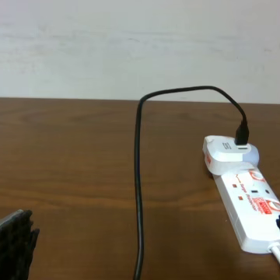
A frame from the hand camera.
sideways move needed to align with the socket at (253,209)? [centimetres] right: 12.0
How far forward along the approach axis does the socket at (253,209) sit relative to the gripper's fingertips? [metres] 0.161
